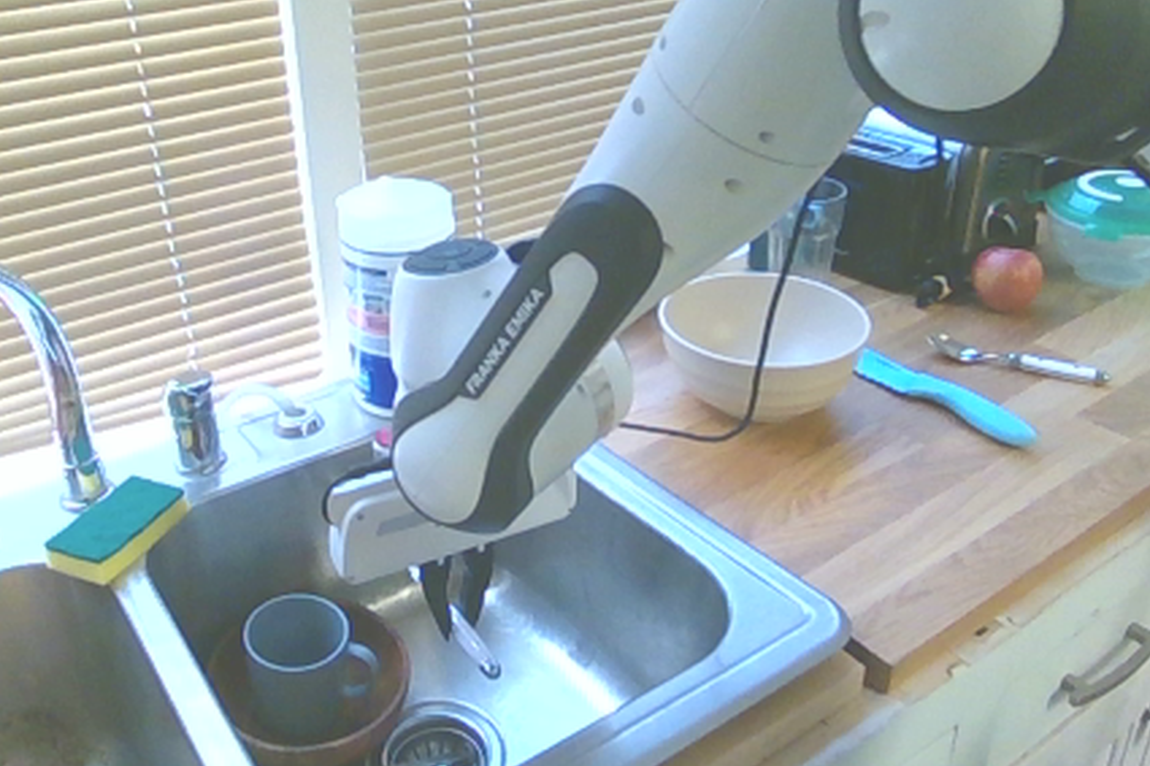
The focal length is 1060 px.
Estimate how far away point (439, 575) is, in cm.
83.8
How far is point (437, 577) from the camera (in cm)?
83.8
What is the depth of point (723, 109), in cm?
49.6
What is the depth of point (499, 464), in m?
0.60
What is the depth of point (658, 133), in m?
0.53
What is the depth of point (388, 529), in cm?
79.2
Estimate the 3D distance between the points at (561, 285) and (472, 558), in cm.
37.3
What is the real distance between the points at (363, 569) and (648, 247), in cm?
39.2
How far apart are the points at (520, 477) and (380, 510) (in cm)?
19.4
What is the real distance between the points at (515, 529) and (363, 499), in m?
0.14
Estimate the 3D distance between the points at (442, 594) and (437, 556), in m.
0.05
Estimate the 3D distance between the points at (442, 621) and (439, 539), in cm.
9.0
